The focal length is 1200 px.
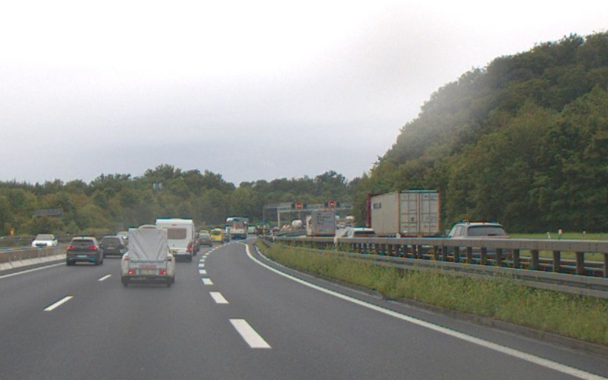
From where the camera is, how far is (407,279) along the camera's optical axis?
108ft

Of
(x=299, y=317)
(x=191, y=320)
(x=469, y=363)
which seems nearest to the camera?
(x=469, y=363)

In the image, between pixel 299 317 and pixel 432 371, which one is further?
pixel 299 317

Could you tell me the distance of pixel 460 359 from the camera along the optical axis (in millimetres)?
15808

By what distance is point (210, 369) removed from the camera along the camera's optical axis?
1417 cm

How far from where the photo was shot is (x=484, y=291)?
80.1 ft

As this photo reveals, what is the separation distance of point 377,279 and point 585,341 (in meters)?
19.2

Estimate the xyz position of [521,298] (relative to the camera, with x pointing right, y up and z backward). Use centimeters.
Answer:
(395, -190, -2244)

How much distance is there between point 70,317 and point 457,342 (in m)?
8.19

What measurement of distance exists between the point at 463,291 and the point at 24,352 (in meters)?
13.0

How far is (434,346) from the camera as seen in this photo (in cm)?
1796

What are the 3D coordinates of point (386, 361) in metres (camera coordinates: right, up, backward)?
(1.04, -2.10, -15.50)

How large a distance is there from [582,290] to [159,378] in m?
9.45

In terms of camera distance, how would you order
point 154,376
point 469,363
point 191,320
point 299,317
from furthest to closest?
point 299,317 → point 191,320 → point 469,363 → point 154,376

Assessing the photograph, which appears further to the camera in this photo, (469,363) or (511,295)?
(511,295)

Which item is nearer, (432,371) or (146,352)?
(432,371)

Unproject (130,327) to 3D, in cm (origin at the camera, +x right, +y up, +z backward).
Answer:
(-298, -225, -2035)

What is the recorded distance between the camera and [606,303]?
19.8 m

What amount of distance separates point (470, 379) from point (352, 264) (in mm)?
30397

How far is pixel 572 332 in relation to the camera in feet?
63.9

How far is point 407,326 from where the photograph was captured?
2196 cm

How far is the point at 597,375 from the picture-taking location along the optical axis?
14.4 meters

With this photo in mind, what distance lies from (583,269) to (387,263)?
52.7ft
